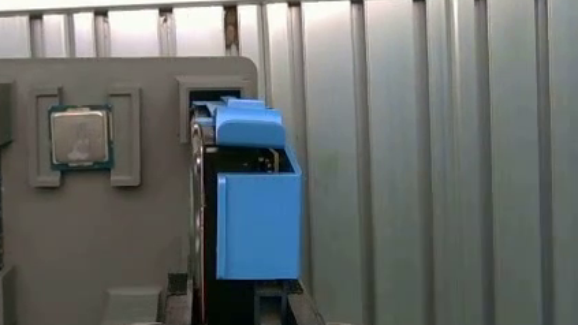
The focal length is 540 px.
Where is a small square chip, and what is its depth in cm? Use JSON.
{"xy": [79, 127], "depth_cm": 31.5}
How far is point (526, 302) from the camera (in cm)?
35.2
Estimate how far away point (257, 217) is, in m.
0.125
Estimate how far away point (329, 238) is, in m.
0.344
